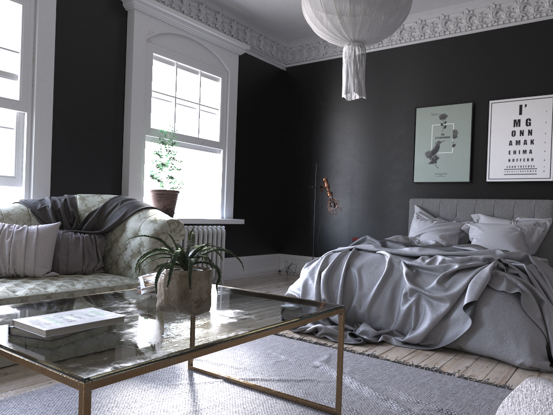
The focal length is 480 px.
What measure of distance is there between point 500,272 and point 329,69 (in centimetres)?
495

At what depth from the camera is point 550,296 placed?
380 centimetres

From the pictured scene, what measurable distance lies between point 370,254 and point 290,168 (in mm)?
3787

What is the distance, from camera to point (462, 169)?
643 centimetres

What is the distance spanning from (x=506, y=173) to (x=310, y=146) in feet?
9.97

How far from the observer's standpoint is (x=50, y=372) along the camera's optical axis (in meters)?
1.35

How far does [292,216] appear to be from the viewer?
319 inches

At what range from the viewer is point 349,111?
749cm

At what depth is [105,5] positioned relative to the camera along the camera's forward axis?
5.37m

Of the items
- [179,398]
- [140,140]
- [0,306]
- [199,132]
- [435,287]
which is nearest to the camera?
[0,306]

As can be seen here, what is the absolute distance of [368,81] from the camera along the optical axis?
731cm

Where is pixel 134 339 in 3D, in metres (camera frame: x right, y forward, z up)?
(-0.49, 1.66, -0.42)

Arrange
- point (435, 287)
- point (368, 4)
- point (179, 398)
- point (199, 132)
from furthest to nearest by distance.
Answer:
point (199, 132) → point (435, 287) → point (368, 4) → point (179, 398)

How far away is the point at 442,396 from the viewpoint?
2739 millimetres

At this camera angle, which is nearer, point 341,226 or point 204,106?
point 204,106

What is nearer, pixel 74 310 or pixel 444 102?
pixel 74 310

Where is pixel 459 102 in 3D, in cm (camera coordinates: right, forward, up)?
(246, 645, 154)

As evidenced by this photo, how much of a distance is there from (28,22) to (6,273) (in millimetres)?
2515

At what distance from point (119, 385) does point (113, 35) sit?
13.8 ft

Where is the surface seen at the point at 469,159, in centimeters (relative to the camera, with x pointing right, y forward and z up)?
(257, 637, 76)

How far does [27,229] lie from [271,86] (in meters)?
5.05

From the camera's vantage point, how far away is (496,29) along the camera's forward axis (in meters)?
6.25

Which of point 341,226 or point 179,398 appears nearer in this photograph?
point 179,398
